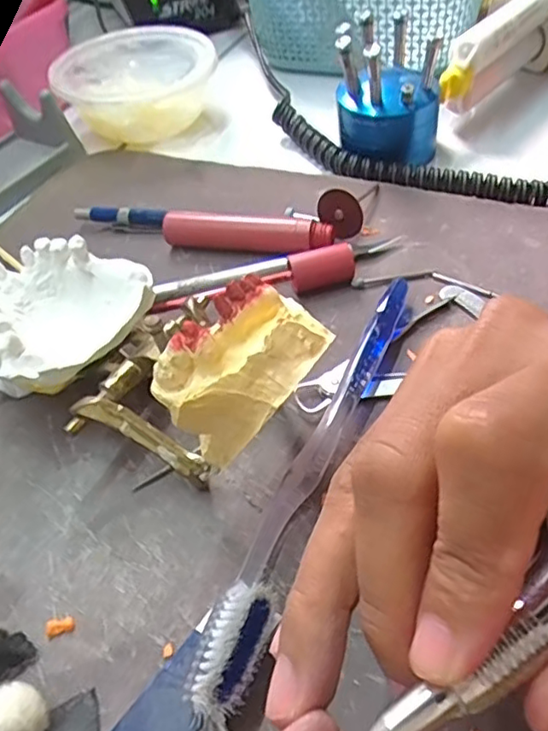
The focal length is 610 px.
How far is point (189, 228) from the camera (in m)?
0.31
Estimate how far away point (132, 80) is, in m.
0.39
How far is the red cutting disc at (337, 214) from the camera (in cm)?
31.1
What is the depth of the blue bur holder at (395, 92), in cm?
34.6
